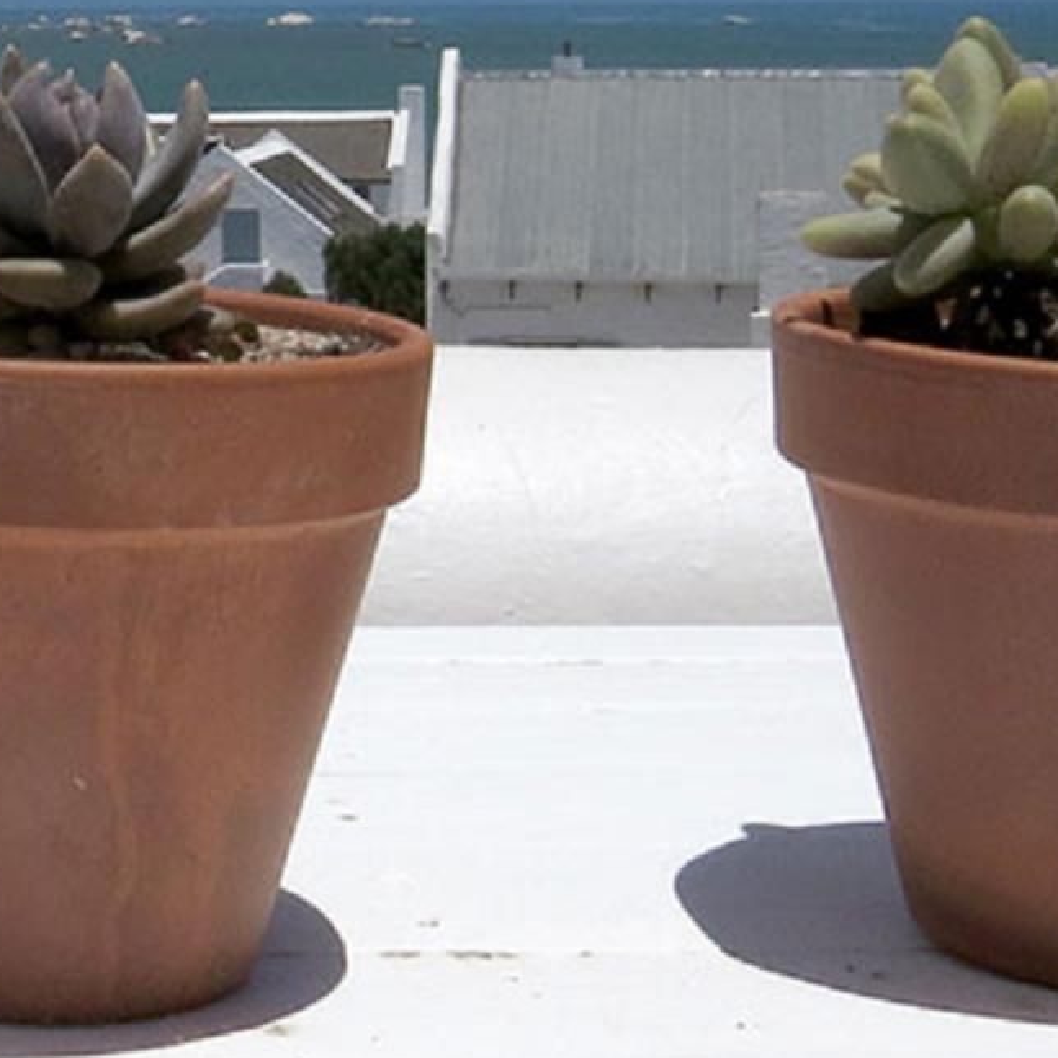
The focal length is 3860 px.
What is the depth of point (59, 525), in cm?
97.4
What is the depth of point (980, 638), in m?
1.03
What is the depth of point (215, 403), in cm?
97.6
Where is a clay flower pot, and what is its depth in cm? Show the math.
Pixel: (54, 636)
Edge pixels: (28, 365), (87, 1019)
Size in pixels = sqrt((87 - 28)^2 + (1019 - 365)^2) = 657 px
Actual size: about 17.0 cm
Depth = focal length * actual size / size in pixels = 3860 * 17.0 / 657 = 99.9 cm
